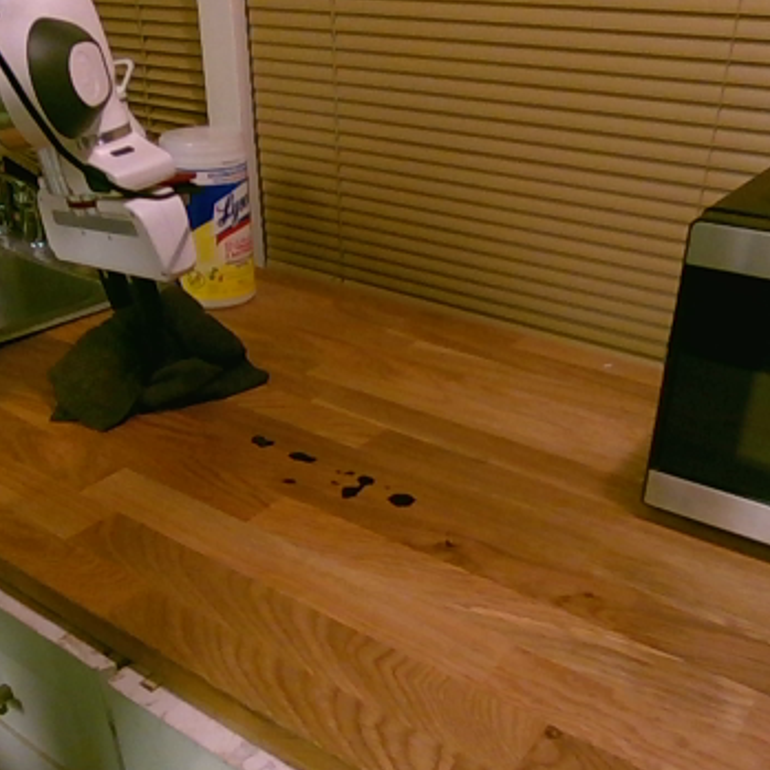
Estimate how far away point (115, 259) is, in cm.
79.7
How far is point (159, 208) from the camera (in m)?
0.736
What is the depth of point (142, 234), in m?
0.746
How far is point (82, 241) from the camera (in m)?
0.823
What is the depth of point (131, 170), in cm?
71.9
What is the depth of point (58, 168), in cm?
74.1
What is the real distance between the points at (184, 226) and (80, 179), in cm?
9.2
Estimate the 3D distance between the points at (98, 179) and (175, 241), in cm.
7.8
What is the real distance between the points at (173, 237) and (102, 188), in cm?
6.8
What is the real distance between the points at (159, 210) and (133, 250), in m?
0.053
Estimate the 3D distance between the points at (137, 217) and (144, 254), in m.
0.041
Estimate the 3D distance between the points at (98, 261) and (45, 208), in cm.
8.2
